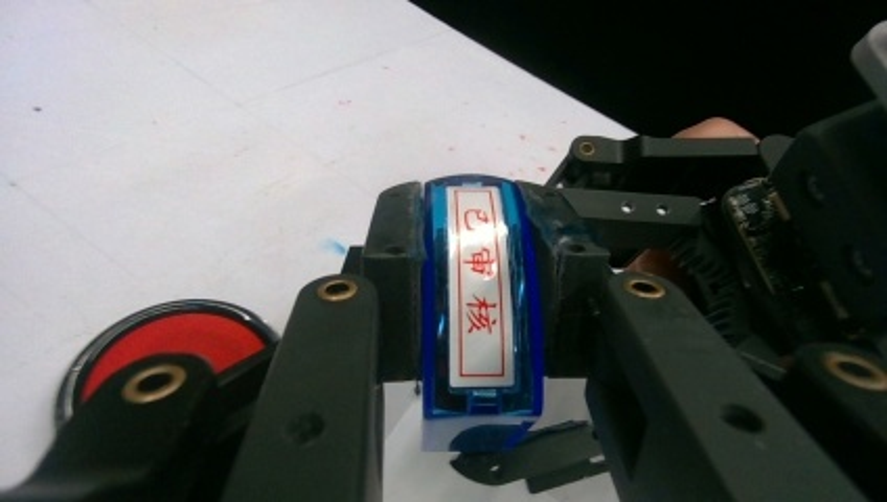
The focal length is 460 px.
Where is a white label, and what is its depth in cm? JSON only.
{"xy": [482, 335], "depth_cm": 8.8}
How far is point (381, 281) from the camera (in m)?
0.083
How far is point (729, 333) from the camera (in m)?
0.126
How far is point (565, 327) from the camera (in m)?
0.085
